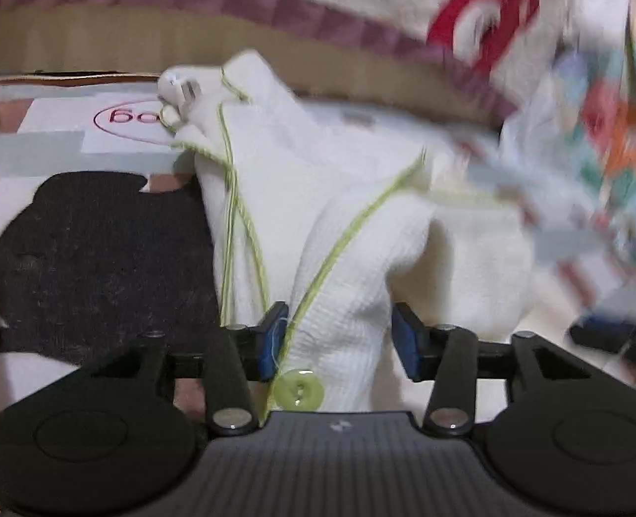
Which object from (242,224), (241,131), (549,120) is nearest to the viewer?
(242,224)

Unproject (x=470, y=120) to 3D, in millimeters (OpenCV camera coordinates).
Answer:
(273, -245, 588)

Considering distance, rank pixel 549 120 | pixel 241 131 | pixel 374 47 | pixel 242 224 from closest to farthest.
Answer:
pixel 242 224
pixel 241 131
pixel 374 47
pixel 549 120

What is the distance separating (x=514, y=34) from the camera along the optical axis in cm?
45.8

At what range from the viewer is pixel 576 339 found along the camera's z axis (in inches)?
6.75

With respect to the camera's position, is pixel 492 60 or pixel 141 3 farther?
pixel 492 60

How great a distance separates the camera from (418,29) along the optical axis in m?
0.413

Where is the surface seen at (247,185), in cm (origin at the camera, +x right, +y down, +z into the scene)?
(-4.2, -4.3, 21.5)

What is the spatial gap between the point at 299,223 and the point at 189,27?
0.980 feet

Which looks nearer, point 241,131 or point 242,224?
point 242,224

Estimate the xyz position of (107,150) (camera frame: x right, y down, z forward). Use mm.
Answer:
(-179, -87, 265)

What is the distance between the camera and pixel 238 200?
206 millimetres

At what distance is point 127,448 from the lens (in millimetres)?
53

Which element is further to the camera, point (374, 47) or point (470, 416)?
point (374, 47)

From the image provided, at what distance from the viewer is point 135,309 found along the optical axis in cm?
18.8

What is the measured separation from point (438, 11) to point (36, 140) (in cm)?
49.6

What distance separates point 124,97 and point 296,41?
0.214 m

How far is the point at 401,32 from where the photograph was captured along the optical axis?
412 mm

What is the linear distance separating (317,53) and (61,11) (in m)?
0.324

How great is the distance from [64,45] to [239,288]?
1.207 feet

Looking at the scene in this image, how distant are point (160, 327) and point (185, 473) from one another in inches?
5.92

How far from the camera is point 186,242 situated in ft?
0.765

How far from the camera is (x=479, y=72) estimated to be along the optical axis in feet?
1.572
